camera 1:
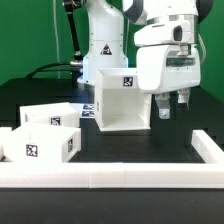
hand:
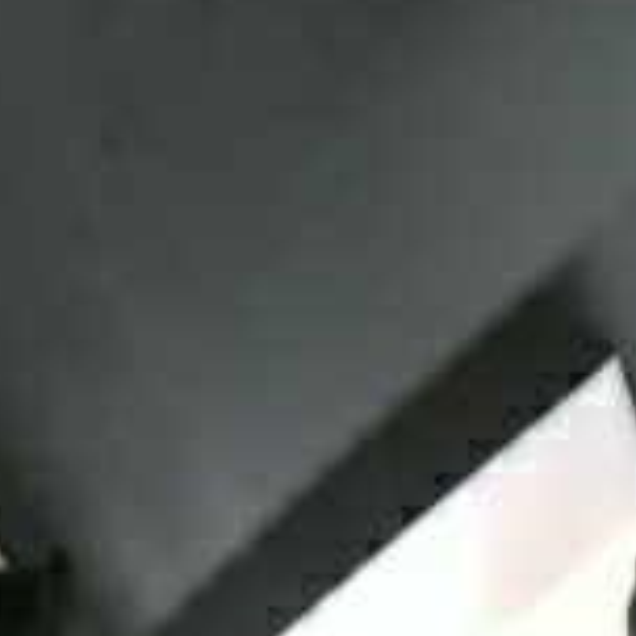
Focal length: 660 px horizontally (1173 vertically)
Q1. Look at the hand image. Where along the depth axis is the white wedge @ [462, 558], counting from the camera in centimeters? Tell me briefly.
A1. The white wedge @ [462, 558] sits about 16.4 cm away.

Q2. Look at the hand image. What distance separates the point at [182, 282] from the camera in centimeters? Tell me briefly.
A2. Roughly 15.4 cm from the viewpoint.

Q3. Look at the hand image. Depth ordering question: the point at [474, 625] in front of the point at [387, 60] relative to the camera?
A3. no

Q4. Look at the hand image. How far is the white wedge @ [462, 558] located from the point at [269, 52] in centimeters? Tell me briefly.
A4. Best guess: 8.4 cm.

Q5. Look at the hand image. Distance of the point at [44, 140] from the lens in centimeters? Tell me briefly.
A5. Its depth is about 14.6 cm.

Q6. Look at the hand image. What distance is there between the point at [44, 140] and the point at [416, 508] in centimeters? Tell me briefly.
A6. It comes to 10.1 cm.

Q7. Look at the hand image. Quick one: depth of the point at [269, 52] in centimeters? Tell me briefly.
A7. I'd say 13.6 cm.

